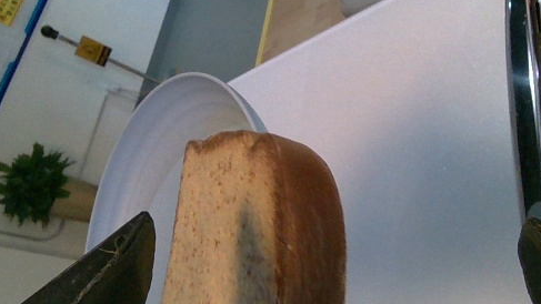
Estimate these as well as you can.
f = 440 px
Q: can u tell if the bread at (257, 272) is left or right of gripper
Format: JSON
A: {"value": "left"}
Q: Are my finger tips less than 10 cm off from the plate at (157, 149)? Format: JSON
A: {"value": false}
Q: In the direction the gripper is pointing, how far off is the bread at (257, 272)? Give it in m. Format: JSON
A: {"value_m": 0.011}
